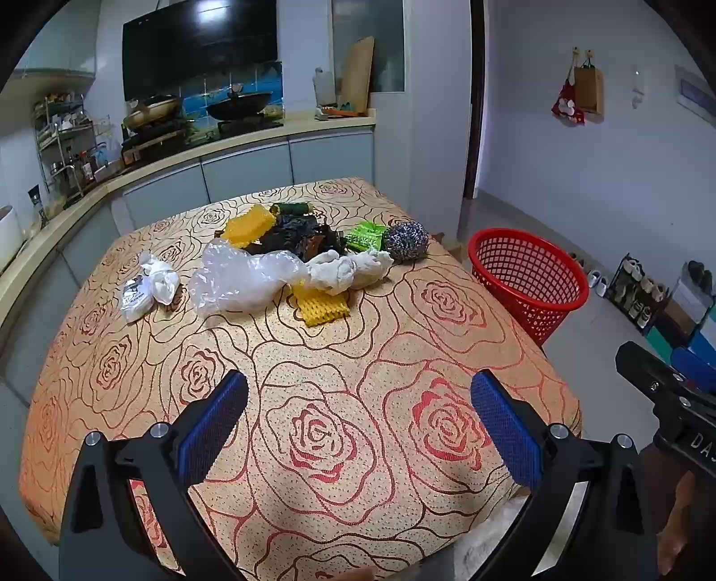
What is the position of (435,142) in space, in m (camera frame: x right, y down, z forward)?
(0.306, -0.608, 0.930)

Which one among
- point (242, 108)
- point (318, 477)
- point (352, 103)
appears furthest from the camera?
point (352, 103)

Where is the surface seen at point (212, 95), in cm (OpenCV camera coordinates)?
(-79.3, -110.6, 105.0)

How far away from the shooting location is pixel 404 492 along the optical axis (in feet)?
0.49

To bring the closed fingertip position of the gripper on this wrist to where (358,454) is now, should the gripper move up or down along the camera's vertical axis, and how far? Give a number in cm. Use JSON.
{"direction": "down", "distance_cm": 7.6}

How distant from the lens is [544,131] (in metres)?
1.41

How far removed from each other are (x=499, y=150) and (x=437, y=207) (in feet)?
4.70

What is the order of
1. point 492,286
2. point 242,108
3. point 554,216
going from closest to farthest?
point 492,286 → point 242,108 → point 554,216

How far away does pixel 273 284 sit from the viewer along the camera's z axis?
27.0cm

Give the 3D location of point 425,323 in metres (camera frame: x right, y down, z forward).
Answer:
(0.067, 0.026, 0.266)

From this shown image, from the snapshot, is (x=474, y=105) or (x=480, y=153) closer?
(x=474, y=105)

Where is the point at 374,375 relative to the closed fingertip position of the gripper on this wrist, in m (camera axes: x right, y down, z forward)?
(0.015, 0.030, 0.093)

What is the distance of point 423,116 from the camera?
841 mm

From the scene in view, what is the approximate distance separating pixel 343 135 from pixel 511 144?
1603 millimetres

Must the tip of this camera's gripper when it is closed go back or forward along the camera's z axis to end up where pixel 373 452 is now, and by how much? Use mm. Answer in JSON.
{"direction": "forward", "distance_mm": 42}

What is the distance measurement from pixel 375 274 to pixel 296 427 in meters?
0.18

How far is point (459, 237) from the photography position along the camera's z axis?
1.75 meters

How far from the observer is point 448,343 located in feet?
0.81

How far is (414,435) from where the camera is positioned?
0.18 m

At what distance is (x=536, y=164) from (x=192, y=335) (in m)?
2.33

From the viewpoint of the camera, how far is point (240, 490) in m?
0.15

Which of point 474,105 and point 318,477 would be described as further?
point 474,105

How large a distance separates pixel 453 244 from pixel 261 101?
111.9 cm

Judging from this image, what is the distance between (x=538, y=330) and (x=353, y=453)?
12.02 inches

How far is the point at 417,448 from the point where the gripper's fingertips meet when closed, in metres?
0.10

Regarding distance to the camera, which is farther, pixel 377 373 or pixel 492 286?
pixel 492 286

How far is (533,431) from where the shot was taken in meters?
0.06
